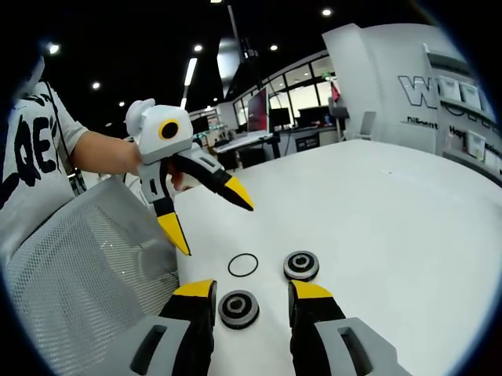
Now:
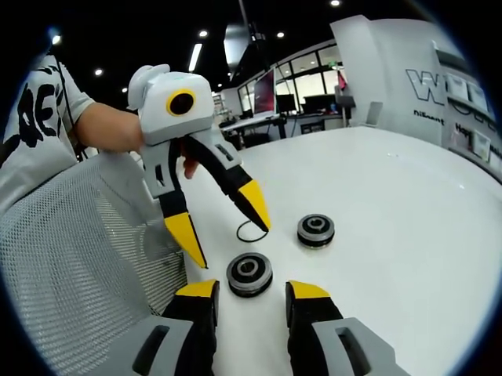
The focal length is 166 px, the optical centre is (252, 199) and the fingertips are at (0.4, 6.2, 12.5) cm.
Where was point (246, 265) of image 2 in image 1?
[235, 302]
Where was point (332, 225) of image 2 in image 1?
[316, 261]
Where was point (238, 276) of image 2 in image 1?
[228, 312]
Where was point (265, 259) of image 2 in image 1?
[251, 296]
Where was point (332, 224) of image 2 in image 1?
[316, 260]
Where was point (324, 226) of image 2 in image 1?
[309, 263]
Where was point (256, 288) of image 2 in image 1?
[245, 321]
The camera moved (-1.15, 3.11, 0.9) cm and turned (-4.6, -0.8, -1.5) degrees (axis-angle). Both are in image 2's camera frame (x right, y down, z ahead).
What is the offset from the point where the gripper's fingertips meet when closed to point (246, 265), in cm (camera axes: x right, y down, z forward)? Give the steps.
In image 1: (235, 302)
Lens distortion: too large to triangulate
Depth ~ 14.3 cm
Right of the camera ~ -0.6 cm
Down from the camera ~ 6.0 cm
Offset = (right, down, depth) - fingertips = (-0.6, 6.0, 14.3) - (0.4, 6.2, 12.5) = (-1.0, -0.2, 1.8) cm
Between the fingers? no
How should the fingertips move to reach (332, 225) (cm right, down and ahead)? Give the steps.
In image 1: (316, 261)
Lens distortion: too large to triangulate
Depth ~ 16.4 cm
Right of the camera ~ 8.6 cm
Down from the camera ~ 2.9 cm
Offset = (right, down, depth) - fingertips = (8.6, 2.9, 16.4) - (0.4, 6.2, 12.5) = (8.2, -3.3, 3.9) cm
Between the fingers? no
